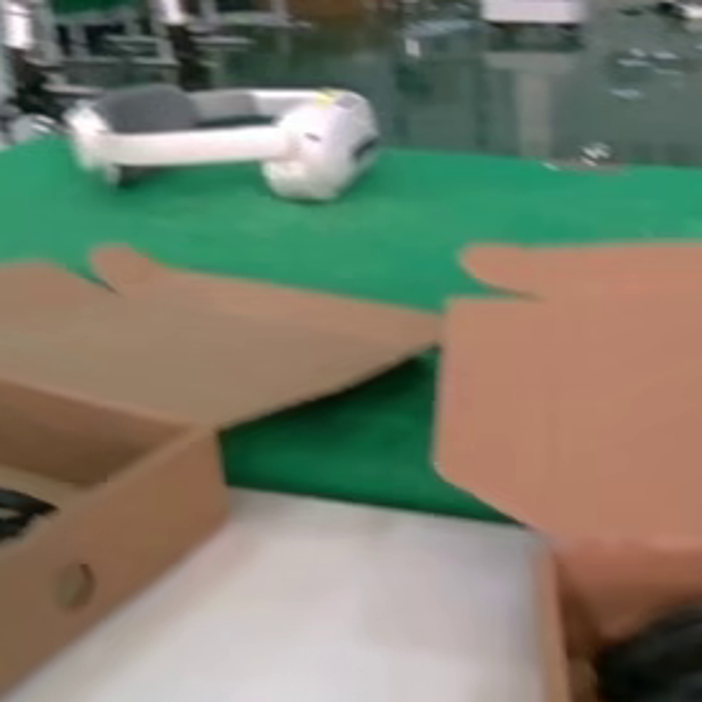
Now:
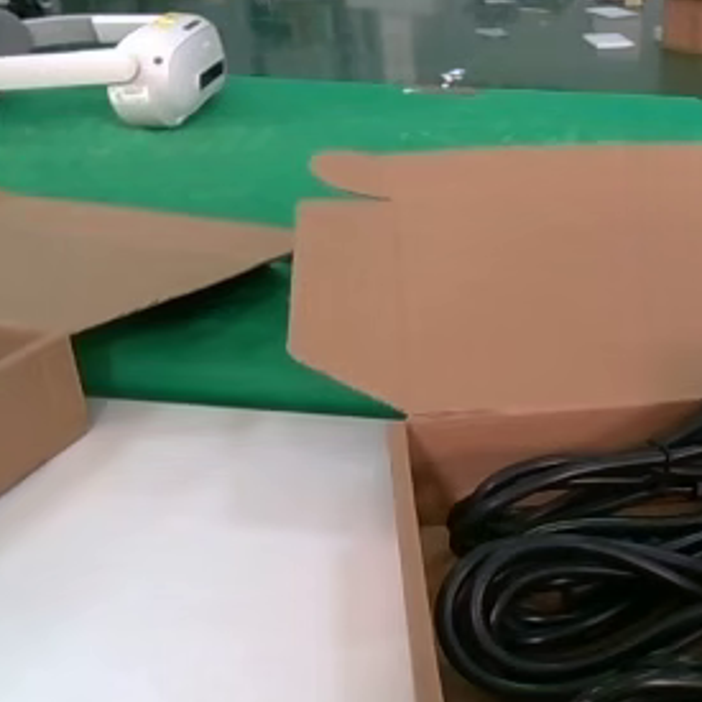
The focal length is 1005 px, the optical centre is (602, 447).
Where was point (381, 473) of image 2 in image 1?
[523, 593]
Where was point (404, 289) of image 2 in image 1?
[554, 399]
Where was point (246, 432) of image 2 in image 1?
[384, 536]
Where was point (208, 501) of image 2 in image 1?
[343, 613]
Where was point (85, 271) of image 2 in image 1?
[234, 356]
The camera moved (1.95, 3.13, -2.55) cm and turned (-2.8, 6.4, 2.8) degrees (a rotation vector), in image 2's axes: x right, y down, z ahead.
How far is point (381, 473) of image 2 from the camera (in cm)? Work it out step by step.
In image 1: (523, 593)
Lens distortion: small
Corrected for the turn = (523, 593) rotated by (2.8, -6.4, -2.8) degrees = (416, 551)
Disparity in y = 551 - 473 = 78 px
Pixels from centre = 551 - 447 = 104 px
Depth = (focal length × move down - pixels from centre × move ahead) / disparity = (1005 × 3.13 - 104 × (-2.55)) / 78 = (3145.65 - (-265.2)) / 78 = 3410.85 / 78 = 43.7 cm
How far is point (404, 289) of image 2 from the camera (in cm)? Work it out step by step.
In image 1: (554, 399)
Lens distortion: small
Corrected for the turn = (554, 399) rotated by (2.8, -6.4, -2.8) degrees = (437, 354)
Disparity in y = 354 - 289 = 65 px
Pixels from centre = 354 - 447 = -93 px
Depth = (focal length × move down - pixels from centre × move ahead) / disparity = (1005 × 3.13 - (-93) × (-2.55)) / 65 = (3145.65 - 237.15) / 65 = 2908.5 / 65 = 44.7 cm
